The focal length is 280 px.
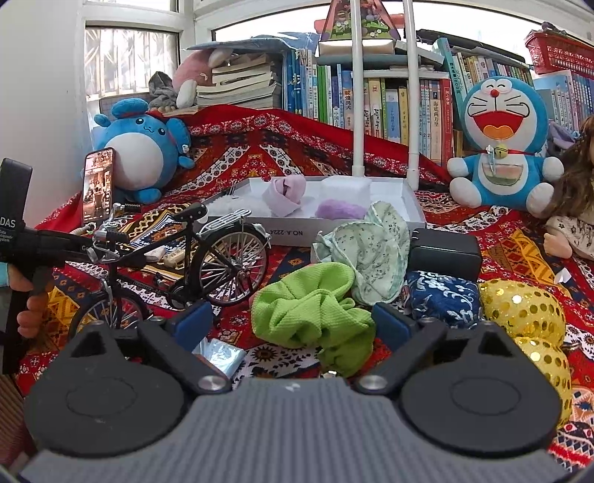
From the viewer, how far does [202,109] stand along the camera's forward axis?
52.1cm

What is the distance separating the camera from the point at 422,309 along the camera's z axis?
0.550 ft

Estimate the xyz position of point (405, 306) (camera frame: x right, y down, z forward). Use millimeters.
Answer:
(87, 54, 199)

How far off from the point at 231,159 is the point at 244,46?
0.25 m

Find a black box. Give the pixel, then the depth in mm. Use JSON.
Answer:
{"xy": [446, 253], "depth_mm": 207}

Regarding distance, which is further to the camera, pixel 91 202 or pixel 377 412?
pixel 91 202

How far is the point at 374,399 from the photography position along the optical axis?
0.05m

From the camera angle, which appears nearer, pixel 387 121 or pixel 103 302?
pixel 103 302

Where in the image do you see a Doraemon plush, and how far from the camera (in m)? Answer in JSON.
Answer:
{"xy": [501, 145], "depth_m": 0.333}

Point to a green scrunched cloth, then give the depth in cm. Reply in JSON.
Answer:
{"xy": [312, 312], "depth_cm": 13.0}

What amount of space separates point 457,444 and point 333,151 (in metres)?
0.56

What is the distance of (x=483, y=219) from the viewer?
0.36 meters

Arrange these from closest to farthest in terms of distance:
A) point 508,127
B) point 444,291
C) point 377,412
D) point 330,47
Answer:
point 377,412 → point 444,291 → point 508,127 → point 330,47

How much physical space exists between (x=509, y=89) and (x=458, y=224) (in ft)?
0.82

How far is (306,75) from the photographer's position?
1.627 ft

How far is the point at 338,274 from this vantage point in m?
0.18

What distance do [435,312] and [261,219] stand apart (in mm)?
209

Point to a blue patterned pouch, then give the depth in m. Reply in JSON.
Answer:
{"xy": [442, 297], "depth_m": 0.164}

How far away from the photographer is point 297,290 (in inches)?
6.99

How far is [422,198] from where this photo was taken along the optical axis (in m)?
0.44

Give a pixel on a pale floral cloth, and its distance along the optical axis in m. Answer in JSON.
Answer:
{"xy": [371, 249], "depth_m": 0.212}

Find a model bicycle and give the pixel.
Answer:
[178,268]

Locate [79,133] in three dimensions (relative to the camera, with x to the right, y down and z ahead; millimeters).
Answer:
(-495, -238, 461)
